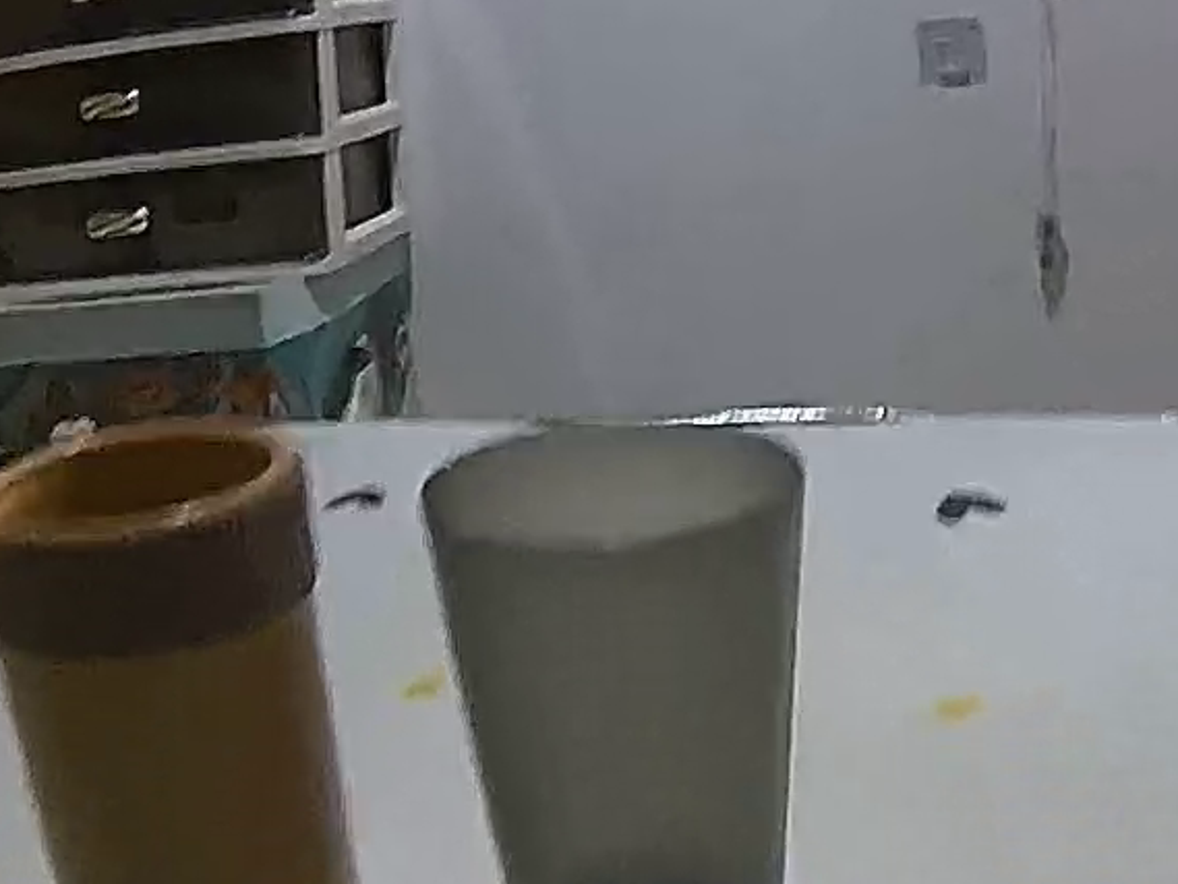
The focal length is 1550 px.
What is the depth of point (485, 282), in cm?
130.5
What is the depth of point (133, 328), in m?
1.028
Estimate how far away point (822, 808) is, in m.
0.394
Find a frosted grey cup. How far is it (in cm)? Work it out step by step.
Location: (622, 713)
Edges: (467, 716), (794, 724)
Span in pixels = √((794 - 467)² + (724 - 716)²) = 327 px
Actual span ≈ 6.6 cm
Depth = focal length × actual span / span in pixels = 1550 × 6.6 / 327 = 31.3 cm
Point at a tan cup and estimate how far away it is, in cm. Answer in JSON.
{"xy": [168, 700], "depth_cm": 27.8}
